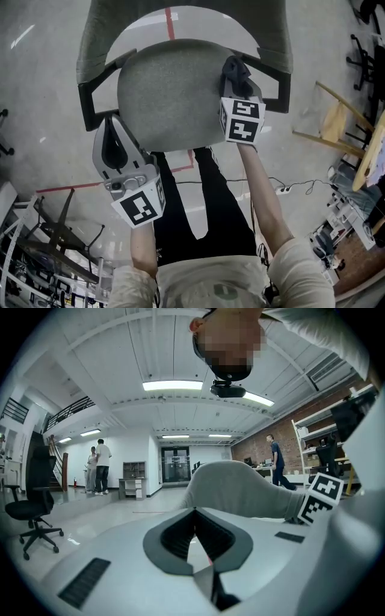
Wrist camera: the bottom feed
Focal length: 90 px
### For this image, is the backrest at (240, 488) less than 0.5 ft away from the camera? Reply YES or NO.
NO

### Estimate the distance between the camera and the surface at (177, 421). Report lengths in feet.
11.7 ft

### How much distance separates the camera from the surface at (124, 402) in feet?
6.7 ft

